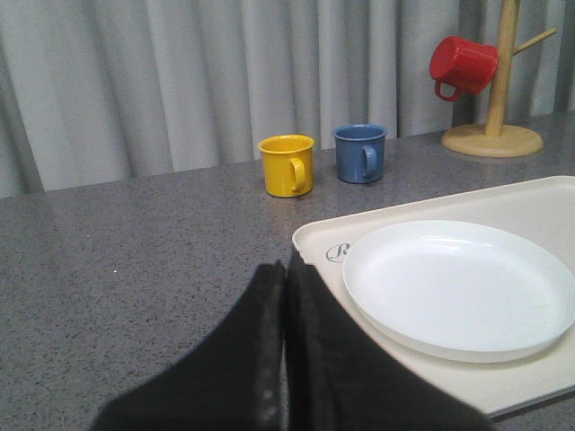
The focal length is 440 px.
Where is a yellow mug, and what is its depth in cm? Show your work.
Pixel: (286, 153)
Edges: (263, 166), (312, 166)
Apparent span = 312 - 263 = 49 px
Actual span: about 6.7 cm
Depth = focal length * actual span / apparent span = 440 * 6.7 / 49 = 60.2 cm
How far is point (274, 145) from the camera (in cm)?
63.3
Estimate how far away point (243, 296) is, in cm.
10.1
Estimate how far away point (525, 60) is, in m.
0.817
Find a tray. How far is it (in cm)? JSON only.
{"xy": [534, 210], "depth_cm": 51.7}
